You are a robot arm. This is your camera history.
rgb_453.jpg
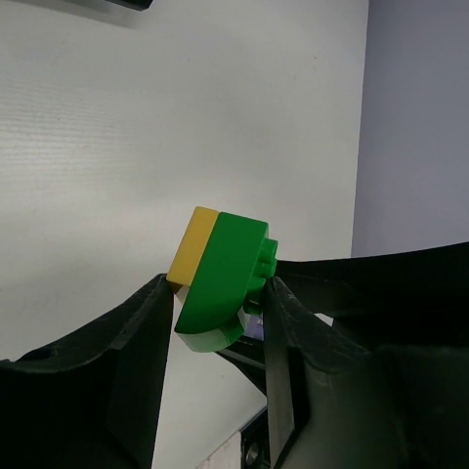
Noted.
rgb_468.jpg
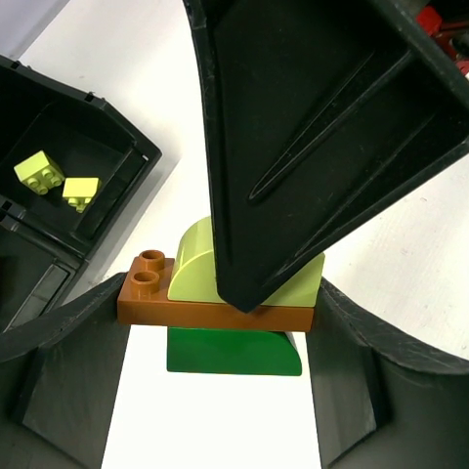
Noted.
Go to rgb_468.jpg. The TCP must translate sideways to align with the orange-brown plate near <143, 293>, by 21 mm left.
